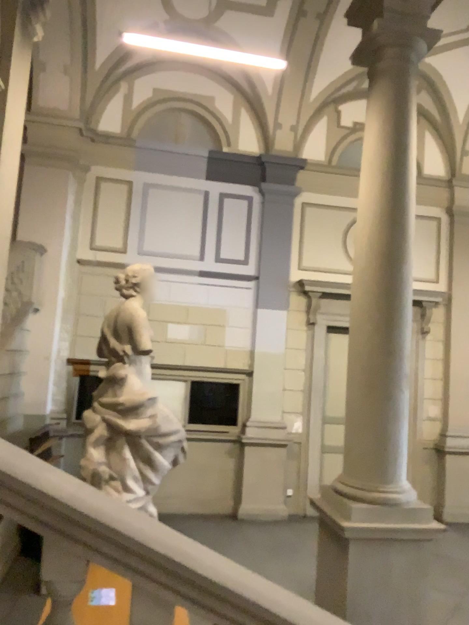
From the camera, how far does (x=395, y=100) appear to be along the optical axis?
4.59 meters

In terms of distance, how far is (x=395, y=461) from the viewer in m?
4.36

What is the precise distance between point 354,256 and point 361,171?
0.80 metres

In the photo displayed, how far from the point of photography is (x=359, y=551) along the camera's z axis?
13.6 feet

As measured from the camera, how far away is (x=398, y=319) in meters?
4.38

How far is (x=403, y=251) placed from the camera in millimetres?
4441

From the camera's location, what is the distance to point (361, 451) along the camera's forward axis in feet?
14.4

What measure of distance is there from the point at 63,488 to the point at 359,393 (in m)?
3.32

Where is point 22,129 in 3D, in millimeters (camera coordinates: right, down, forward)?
(-1817, -1544, 4375)

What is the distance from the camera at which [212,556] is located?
5.30ft

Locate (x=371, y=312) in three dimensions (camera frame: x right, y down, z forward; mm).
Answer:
(1184, 16, 4484)

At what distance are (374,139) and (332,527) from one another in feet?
11.4

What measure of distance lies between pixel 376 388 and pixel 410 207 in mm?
1627

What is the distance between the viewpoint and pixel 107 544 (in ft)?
4.89

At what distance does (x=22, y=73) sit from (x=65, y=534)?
384 centimetres

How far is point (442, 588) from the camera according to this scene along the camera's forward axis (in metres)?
4.17

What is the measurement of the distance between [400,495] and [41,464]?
3503 millimetres

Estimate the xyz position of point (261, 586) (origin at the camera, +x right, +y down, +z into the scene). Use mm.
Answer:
(82, 872, 1628)
